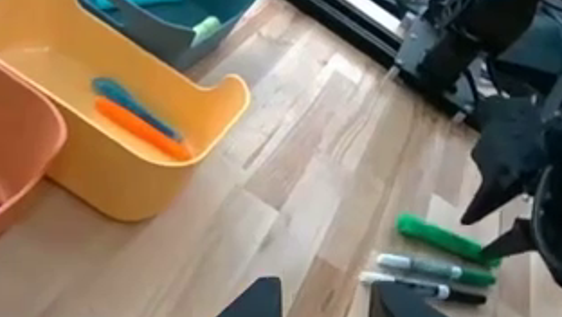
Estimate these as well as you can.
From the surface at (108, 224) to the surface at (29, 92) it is 10.6 centimeters.
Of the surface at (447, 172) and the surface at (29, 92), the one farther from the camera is the surface at (447, 172).
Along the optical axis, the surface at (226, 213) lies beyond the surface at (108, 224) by 6.4 centimeters.
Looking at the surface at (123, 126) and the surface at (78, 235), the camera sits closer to the surface at (78, 235).
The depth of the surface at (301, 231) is 49.6 centimeters.
